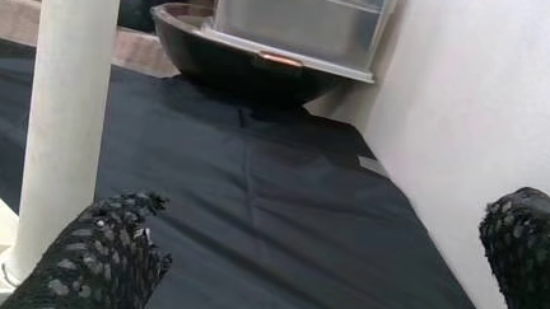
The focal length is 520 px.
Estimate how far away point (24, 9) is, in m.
1.096
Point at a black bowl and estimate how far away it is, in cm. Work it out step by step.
Pixel: (257, 78)
Edge pixels: (155, 22), (311, 100)
Span in pixels = sqrt((311 - 155)^2 + (100 - 22)^2) = 174 px
True span: about 30.4 cm
Depth = focal length * true span / span in pixels = 520 * 30.4 / 174 = 90.9 cm
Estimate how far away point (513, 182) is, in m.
0.478
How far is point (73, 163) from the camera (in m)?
0.257
